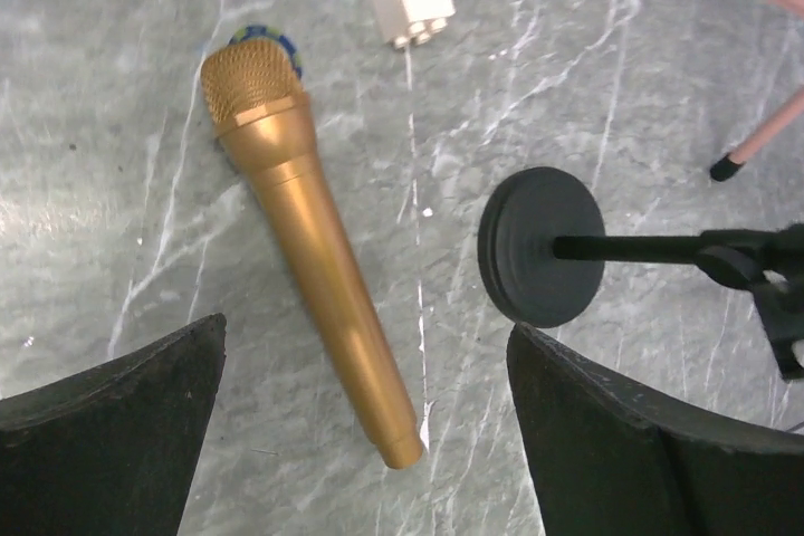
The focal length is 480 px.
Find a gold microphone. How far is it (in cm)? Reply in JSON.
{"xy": [256, 95], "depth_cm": 20.9}
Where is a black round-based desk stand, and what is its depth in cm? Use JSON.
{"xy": [542, 207], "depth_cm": 33.5}
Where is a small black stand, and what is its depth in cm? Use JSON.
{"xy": [545, 245], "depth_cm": 33.7}
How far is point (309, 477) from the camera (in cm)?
27.1
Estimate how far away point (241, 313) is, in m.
0.251
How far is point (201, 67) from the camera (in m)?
0.216
